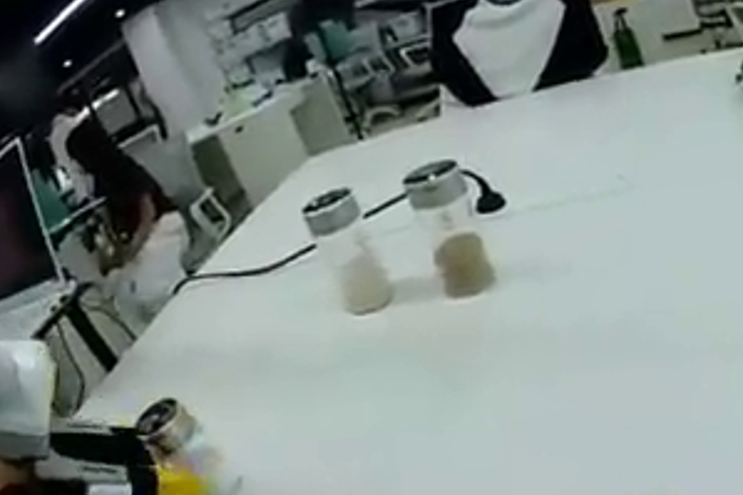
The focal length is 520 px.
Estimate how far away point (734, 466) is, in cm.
24.1
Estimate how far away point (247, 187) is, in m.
3.506
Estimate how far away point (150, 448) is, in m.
0.333
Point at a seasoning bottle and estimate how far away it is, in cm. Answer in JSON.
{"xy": [331, 215], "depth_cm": 49.7}
